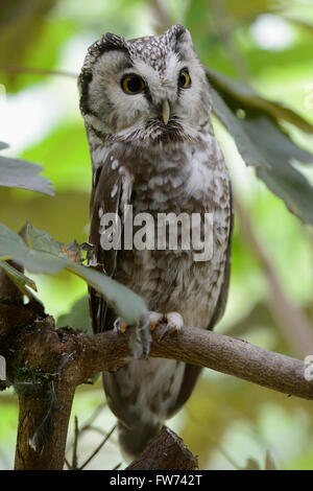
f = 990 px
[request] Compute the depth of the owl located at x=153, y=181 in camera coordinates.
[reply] About 56.7 centimeters
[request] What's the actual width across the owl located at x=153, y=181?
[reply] About 8.2 centimeters
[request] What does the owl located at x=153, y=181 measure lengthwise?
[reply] About 24.0 centimeters
